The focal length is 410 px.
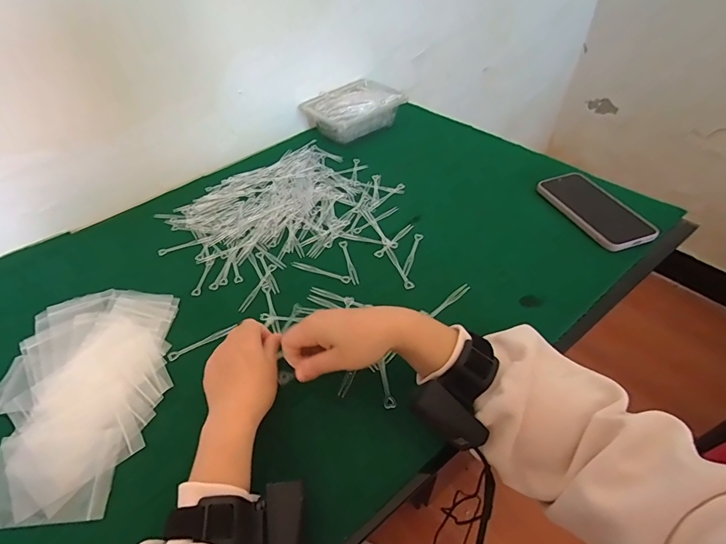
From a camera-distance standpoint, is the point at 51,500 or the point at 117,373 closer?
the point at 51,500

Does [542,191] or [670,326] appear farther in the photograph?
[670,326]

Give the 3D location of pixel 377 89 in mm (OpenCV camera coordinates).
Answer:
(23, -365, 829)

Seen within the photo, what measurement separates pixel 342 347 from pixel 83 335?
1.056ft

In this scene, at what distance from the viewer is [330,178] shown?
701 mm

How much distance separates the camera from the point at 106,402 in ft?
1.323

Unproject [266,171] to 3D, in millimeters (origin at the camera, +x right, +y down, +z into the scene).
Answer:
(-175, -180, 717)

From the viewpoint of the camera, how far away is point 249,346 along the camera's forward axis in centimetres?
39.6

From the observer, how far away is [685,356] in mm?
1304

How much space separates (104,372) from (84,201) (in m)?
0.339

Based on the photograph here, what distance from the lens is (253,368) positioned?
381mm

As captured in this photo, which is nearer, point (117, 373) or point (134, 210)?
point (117, 373)

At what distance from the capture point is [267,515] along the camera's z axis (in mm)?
313

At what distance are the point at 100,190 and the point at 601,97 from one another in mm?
1467

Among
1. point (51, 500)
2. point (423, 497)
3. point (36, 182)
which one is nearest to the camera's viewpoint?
point (51, 500)

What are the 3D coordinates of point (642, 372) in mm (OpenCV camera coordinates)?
(816, 298, 1314)

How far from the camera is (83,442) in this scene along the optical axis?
380 millimetres

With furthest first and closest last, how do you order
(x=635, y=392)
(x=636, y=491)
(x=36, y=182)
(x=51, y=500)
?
(x=635, y=392)
(x=36, y=182)
(x=51, y=500)
(x=636, y=491)

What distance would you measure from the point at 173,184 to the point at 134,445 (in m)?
0.458

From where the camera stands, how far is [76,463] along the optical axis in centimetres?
37.0

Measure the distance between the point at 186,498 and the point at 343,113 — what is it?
2.123 feet

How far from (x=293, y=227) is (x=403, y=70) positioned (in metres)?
0.505

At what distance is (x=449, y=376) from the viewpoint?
1.256 ft
